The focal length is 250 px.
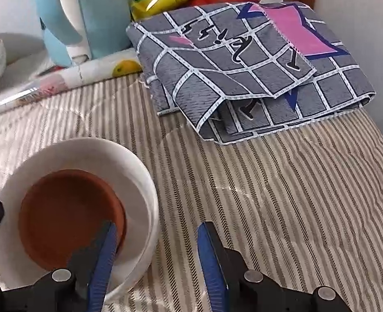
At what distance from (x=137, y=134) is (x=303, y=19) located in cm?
26.7

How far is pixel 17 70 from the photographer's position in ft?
1.207

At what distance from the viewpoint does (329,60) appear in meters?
0.263

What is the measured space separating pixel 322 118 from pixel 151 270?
9.40 inches

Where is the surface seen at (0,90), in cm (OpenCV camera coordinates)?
(-32.7, -12.0, 33.6)

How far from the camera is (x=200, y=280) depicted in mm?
168

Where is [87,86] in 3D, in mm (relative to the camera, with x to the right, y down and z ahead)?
(-138, -94, 309)

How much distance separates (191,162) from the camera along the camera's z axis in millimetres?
231

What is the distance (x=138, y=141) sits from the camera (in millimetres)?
249

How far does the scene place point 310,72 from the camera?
256 mm

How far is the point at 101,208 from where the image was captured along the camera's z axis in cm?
15.6

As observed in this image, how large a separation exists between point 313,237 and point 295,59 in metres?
0.195

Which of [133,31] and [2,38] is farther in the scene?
[2,38]

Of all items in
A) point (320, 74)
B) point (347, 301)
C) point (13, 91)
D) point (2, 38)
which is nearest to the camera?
point (347, 301)

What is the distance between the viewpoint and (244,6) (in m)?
0.271

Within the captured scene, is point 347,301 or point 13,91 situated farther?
point 13,91

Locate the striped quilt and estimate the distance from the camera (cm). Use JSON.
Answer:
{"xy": [295, 213], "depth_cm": 19.8}

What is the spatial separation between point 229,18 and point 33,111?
282 mm
